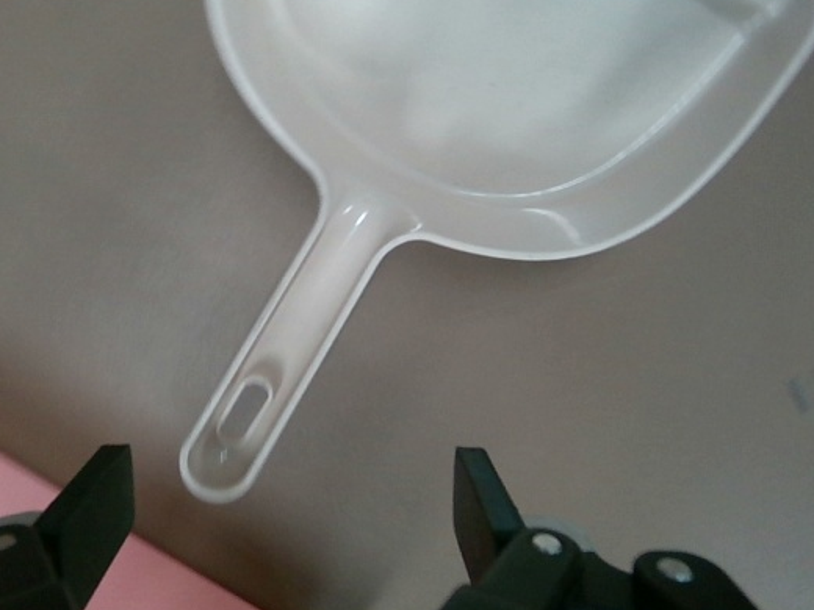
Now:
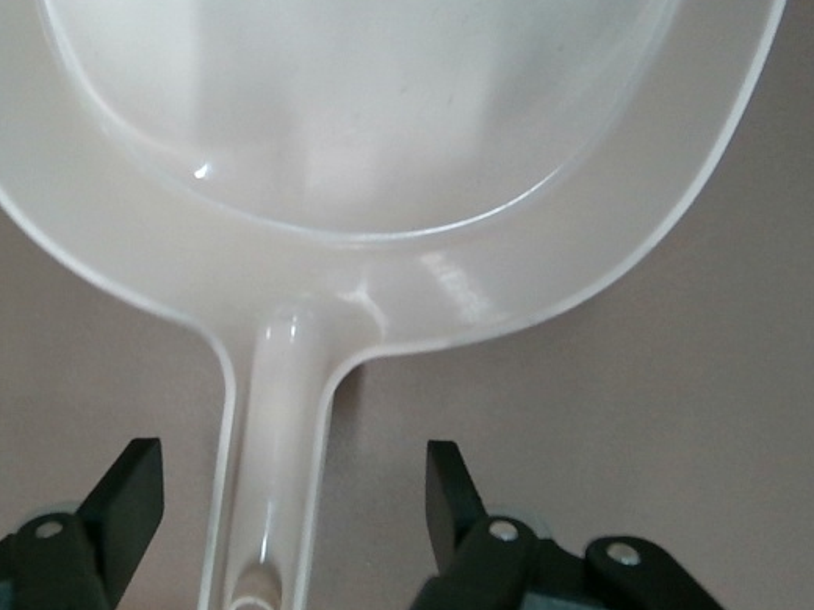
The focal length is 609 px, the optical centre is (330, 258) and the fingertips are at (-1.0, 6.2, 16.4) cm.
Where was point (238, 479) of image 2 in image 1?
[286, 294]
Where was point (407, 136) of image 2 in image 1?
[475, 119]
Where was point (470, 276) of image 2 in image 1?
[488, 224]
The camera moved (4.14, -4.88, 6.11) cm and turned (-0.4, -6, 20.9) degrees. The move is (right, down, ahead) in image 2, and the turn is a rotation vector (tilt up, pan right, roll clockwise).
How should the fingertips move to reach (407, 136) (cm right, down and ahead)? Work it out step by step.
Same point in image 1: (475, 119)
Lens distortion: small
Corrected for the turn = (475, 119) rotated by (0.4, 6, -20.9) degrees = (481, 55)
Disparity in y = 55 − 136 = -81 px
Pixels from centre = 55 − 258 = -203 px
Depth = (focal length × move down − pixels from centre × move ahead) ÷ disparity = (609 × (-4.88) − (-203) × 6.11) ÷ (-81) = (-2971.92 − (-1240.33)) ÷ (-81) = -1731.59 ÷ (-81) = 21.4 cm
Right of the camera = (x − centre x) × depth ÷ focal length = (407 − 330) × 21.4 ÷ 609 = 2.7 cm
Down from the camera = (y − centre y) × depth ÷ focal length = (136 − 258) × 21.4 ÷ 609 = -4.3 cm
From the fingertips = (right, down, depth) − fingertips = (2.7, -4.3, 21.4) − (-1.0, 6.2, 16.4) = (3.7, -10.5, 5.0) cm
Would the fingertips close on that exact spot? no
